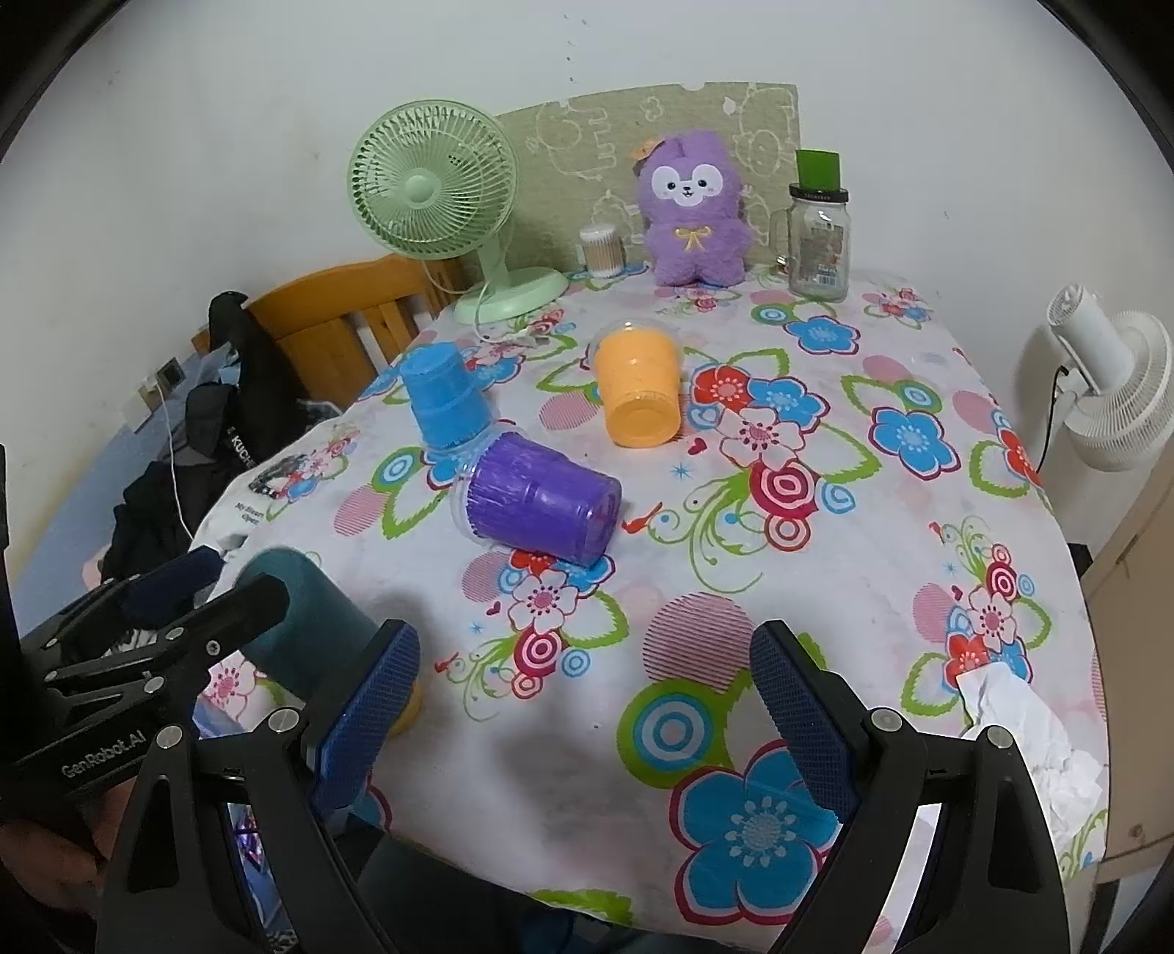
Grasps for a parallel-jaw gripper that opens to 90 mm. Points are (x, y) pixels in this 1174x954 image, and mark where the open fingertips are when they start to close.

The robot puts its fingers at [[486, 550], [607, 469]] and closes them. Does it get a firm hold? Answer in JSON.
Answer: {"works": true}

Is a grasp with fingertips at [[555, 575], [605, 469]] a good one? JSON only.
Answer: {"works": true}

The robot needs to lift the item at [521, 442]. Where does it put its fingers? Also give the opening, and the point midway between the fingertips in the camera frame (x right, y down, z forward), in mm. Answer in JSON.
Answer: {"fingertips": [[517, 556], [564, 448]], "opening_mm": 85, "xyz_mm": [-24, -3, 262]}

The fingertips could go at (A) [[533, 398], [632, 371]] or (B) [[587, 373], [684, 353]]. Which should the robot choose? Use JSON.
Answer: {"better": "B", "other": "finger_hits_object"}

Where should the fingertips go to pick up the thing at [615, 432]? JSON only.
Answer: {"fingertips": [[586, 401], [695, 385]]}

